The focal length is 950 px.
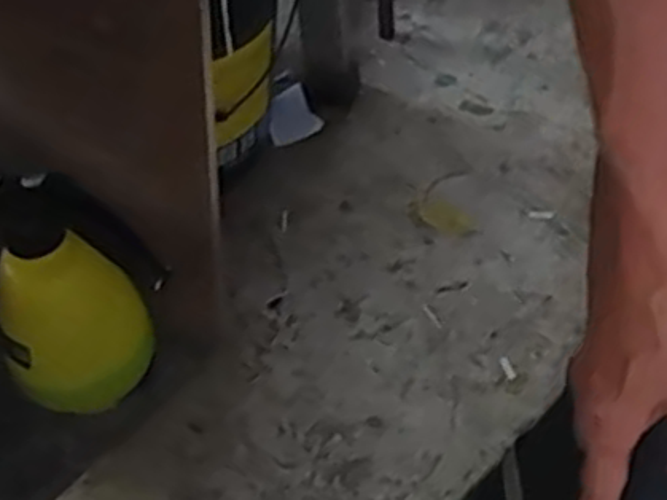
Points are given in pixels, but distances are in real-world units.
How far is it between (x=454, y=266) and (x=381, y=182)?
0.527 feet

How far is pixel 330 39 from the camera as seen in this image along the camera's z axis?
3.735 ft

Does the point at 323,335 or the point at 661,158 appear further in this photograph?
the point at 323,335

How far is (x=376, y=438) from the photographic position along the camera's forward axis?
88.7 cm

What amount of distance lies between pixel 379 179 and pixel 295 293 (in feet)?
0.66

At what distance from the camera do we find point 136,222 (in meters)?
0.82

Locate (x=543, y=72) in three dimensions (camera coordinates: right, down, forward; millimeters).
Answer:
(269, -227, 1224)

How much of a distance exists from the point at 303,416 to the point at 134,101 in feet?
1.09

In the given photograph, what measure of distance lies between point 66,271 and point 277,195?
362 mm

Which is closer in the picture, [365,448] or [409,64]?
[365,448]

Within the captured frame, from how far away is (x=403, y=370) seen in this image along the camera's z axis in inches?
37.05

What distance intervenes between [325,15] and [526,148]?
0.935 feet

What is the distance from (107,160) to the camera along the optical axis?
0.82 metres

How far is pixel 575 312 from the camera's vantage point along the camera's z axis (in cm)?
96.8

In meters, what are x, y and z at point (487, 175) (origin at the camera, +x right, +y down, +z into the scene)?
(0.180, -0.086, 1.116)

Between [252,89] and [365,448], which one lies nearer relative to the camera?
[365,448]

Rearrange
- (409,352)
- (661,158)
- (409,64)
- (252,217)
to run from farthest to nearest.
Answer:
(409,64) → (252,217) → (409,352) → (661,158)

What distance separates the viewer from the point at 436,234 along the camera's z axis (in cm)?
105.5

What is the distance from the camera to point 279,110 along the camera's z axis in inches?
46.64

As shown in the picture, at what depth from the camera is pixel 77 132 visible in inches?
32.21

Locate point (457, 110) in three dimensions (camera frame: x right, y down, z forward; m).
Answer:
(0.156, -0.175, 1.202)

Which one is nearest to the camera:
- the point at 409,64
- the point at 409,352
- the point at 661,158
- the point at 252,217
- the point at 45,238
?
the point at 661,158

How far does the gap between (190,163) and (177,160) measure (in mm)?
12
